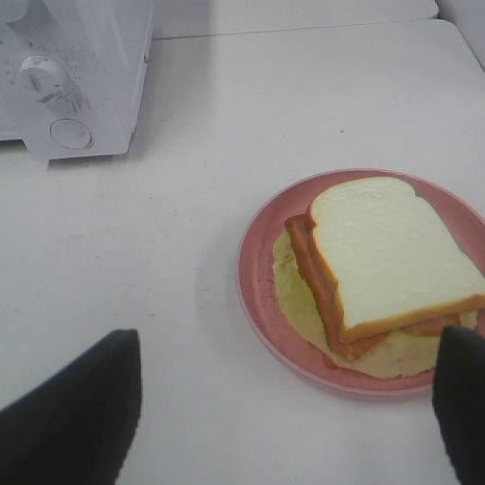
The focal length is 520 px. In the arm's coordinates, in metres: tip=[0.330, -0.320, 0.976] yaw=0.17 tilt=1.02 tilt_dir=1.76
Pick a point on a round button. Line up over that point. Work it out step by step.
Round button: at (71, 132)
Spot straight below the gripper: below the picture
Gap right in the picture ≈ -0.201 m
Gap up in the picture ≈ 0.324 m
Picture right, in the arm's axes = (cos(yaw), sin(yaw)) = (cos(0.17), sin(0.17)) = (0.986, 0.169)
Picture up, in the arm's axes = (-sin(yaw), cos(yaw)) = (-0.169, 0.986)
Move = gap right × picture right + gap up × picture up = -0.201 × (0.986, 0.169) + 0.324 × (-0.169, 0.986) = (-0.253, 0.285) m
Goal = tip + move = (0.330, -0.320) + (-0.253, 0.285) = (0.077, -0.035) m
Length of the move = √((-0.253)² + 0.285²) = 0.381 m
Already lined up (within 0.02 m)? 0.381 ≥ 0.02, so no
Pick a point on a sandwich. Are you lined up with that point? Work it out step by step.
Sandwich: at (379, 268)
Spot straight below the gripper: below the picture
Gap right in the picture ≈ 0.064 m
Gap up in the picture ≈ 0.154 m
Picture right, in the arm's axes = (cos(yaw), sin(yaw)) = (cos(0.17), sin(0.17)) = (0.986, 0.169)
Picture up, in the arm's axes = (-sin(yaw), cos(yaw)) = (-0.169, 0.986)
Move = gap right × picture right + gap up × picture up = 0.064 × (0.986, 0.169) + 0.154 × (-0.169, 0.986) = (0.037, 0.163) m
Goal = tip + move = (0.330, -0.320) + (0.037, 0.163) = (0.367, -0.157) m
Length of the move = √(0.037² + 0.163²) = 0.167 m
Lined up (within 0.02 m)? 0.167 ≥ 0.02, so no
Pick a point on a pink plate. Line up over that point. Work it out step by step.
Pink plate: at (474, 237)
Spot straight below the gripper: below the picture
Gap right in the picture ≈ 0.150 m
Gap up in the picture ≈ 0.201 m
Picture right, in the arm's axes = (cos(yaw), sin(yaw)) = (cos(0.17), sin(0.17)) = (0.986, 0.169)
Picture up, in the arm's axes = (-sin(yaw), cos(yaw)) = (-0.169, 0.986)
Move = gap right × picture right + gap up × picture up = 0.150 × (0.986, 0.169) + 0.201 × (-0.169, 0.986) = (0.114, 0.224) m
Goal = tip + move = (0.330, -0.320) + (0.114, 0.224) = (0.444, -0.096) m
Length of the move = √(0.114² + 0.224²) = 0.251 m
Already lined up (within 0.02 m)? 0.251 ≥ 0.02, so no
